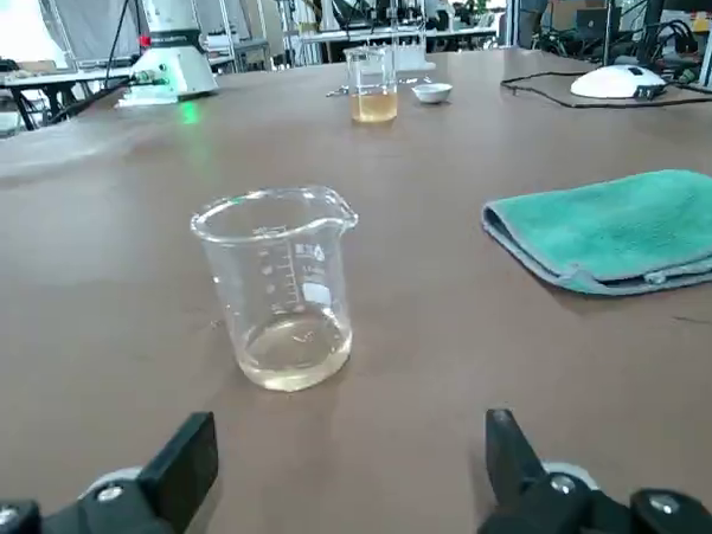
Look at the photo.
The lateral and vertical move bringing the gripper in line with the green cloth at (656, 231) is 16.8 centimeters right and 5.3 centimeters up.
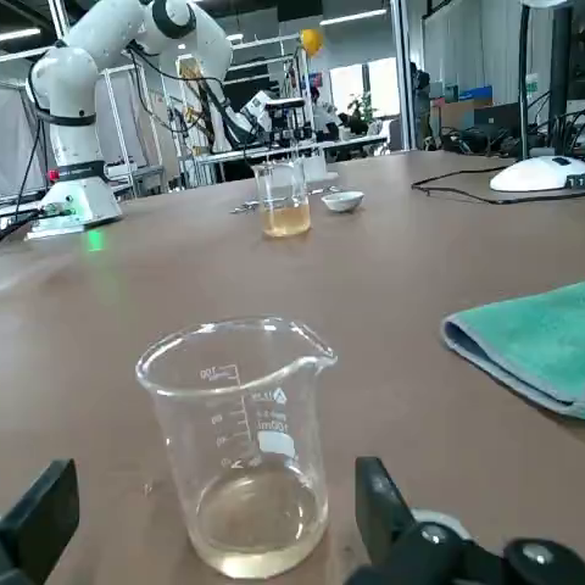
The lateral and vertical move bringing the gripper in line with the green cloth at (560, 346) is 16.7 centimeters right and 1.9 centimeters up.
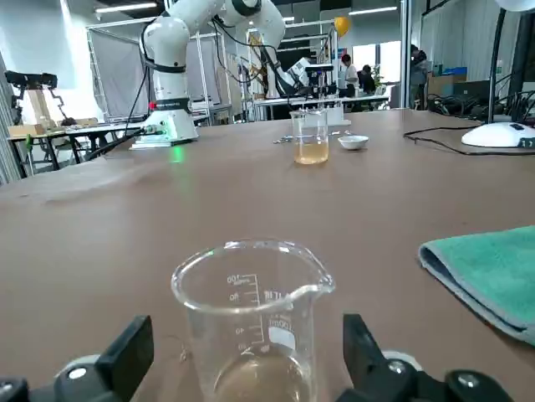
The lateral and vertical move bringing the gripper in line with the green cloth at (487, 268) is 16.0 centimeters right and 0.1 centimeters up.
